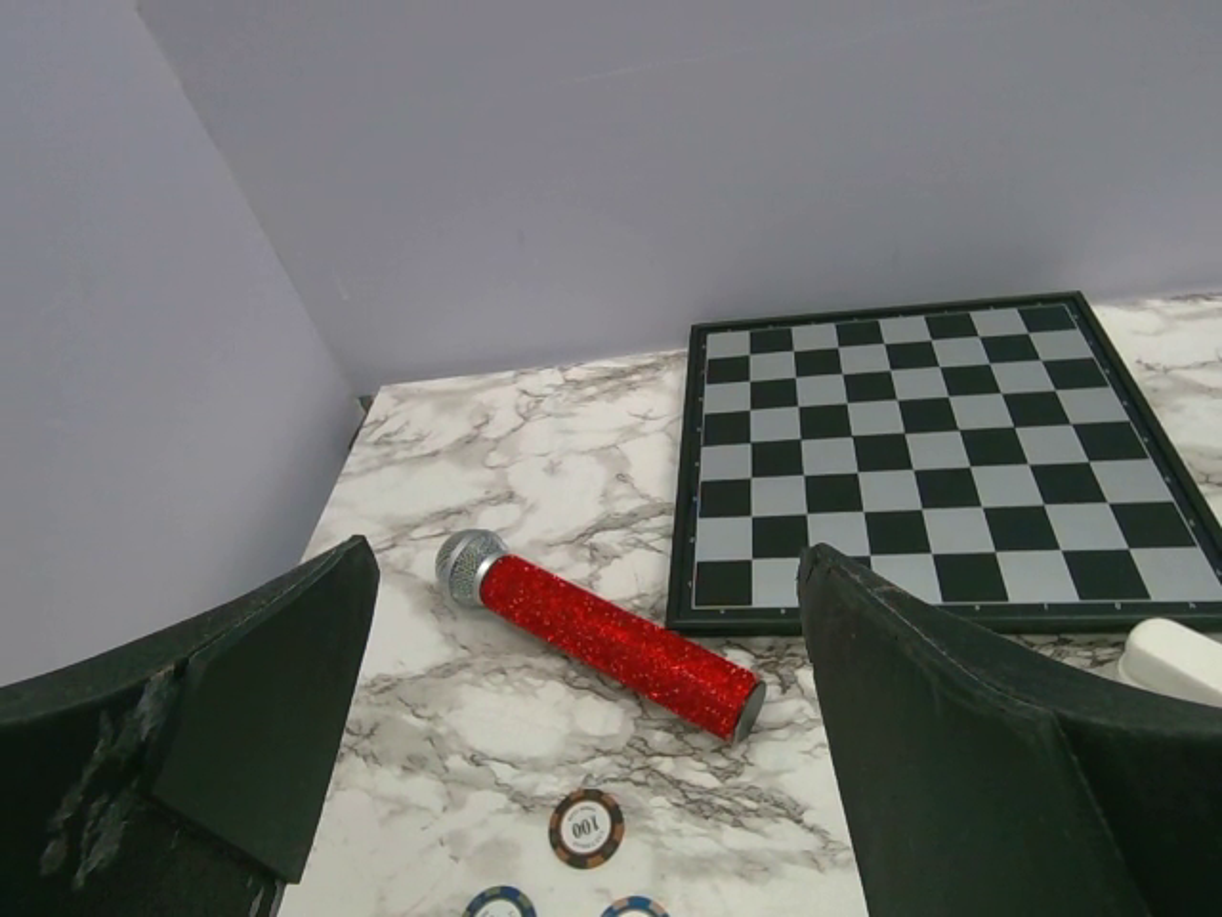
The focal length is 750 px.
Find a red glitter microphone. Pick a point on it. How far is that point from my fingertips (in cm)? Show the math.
Where the fingertips would meet: pixel (584, 562), depth ≈ 14.9 cm
Red glitter microphone: pixel (663, 667), depth ≈ 41.0 cm
Forward = object depth − fingertip depth = 41.0 − 14.9 = 26.1 cm
Right of the fingertips ≈ 3.2 cm
Down from the fingertips ≈ 9.1 cm
Total distance = √(forward² + right² + down²) = √(26.1² + 3.2² + 9.1²) = 27.8 cm
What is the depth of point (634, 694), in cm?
43.9
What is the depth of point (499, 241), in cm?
62.9
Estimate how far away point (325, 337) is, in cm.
70.8
